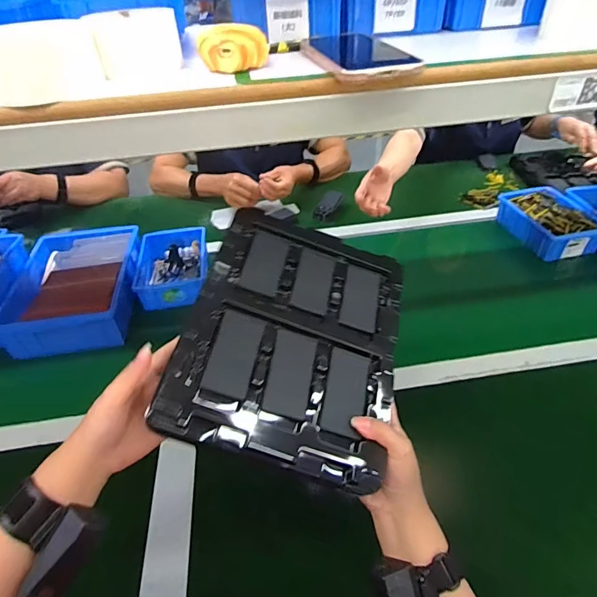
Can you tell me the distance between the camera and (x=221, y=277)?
449mm

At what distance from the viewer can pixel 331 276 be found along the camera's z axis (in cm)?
49.7

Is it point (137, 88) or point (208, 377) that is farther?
point (137, 88)

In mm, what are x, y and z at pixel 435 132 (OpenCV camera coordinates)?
(401, -483, 1234)

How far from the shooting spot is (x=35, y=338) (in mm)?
719

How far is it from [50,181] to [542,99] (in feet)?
3.663

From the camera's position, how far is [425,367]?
684mm

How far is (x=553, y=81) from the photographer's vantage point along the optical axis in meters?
0.431

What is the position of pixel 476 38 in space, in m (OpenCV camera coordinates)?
(0.229, -0.334, 0.543)

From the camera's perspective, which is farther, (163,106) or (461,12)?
(461,12)

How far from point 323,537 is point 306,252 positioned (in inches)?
13.76

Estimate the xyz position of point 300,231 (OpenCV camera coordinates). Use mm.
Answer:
(2, -82, 523)

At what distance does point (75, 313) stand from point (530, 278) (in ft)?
2.906

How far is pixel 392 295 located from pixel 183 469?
1.168 feet

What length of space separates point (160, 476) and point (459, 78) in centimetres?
57.9

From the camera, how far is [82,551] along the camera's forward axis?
0.322 meters

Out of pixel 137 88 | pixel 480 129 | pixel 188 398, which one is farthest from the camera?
pixel 480 129

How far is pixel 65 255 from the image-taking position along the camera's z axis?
0.859 meters

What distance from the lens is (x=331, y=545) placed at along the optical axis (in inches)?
20.25

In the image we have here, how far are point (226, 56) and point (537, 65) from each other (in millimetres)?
301

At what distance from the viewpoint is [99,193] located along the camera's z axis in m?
1.202

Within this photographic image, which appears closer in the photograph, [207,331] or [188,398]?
[188,398]

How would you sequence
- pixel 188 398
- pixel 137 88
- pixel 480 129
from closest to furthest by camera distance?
pixel 188 398 < pixel 137 88 < pixel 480 129
